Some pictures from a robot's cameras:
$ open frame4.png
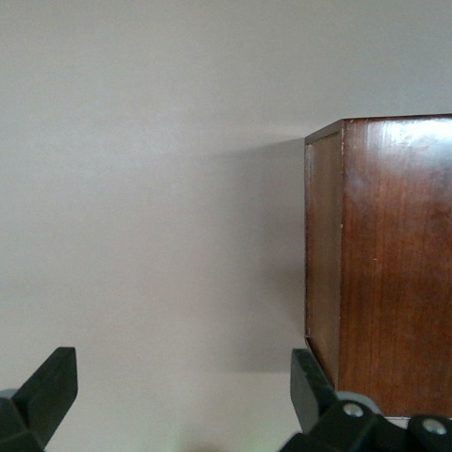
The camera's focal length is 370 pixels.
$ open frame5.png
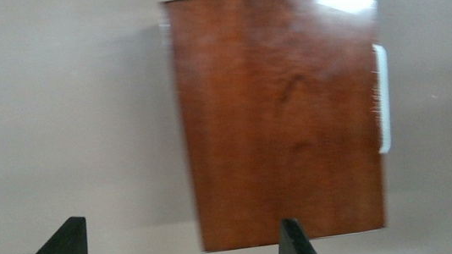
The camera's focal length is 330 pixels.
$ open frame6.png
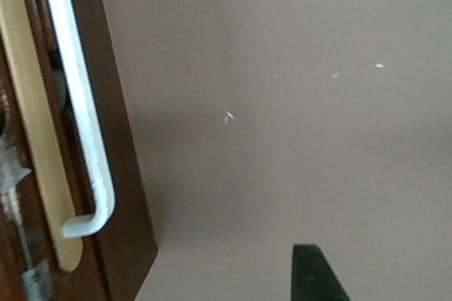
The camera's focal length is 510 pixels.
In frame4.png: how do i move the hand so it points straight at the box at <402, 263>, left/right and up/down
Move 22.3 cm right and 0.6 cm up.

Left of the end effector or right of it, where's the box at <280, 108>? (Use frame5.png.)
I'd say right.

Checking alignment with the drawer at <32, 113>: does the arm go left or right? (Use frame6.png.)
Left.

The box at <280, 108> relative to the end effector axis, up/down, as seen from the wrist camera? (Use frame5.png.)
Roughly 4.3 cm up.

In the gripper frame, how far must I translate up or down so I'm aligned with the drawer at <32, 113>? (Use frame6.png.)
Roughly 3.4 cm up.

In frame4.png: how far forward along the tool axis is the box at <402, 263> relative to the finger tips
Approximately 23.2 cm.

